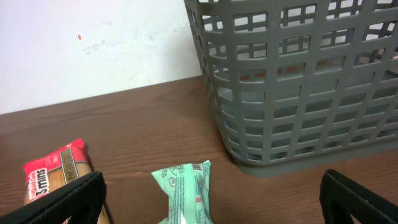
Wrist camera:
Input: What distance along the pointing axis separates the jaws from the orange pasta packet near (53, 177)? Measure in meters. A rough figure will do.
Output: approx. 0.15 meters
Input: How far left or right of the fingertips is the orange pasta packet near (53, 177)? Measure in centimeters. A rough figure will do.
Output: left 22 centimeters
